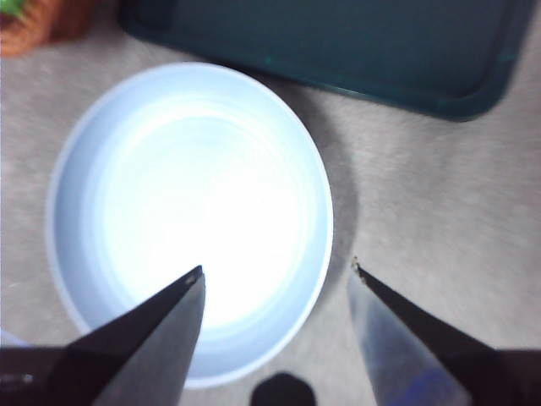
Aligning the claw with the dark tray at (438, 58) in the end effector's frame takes 0.09 m right and 0.07 m up.
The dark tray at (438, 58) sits 0.22 m from the camera.
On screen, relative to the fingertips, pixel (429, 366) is lower.
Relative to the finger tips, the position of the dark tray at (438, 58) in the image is higher.
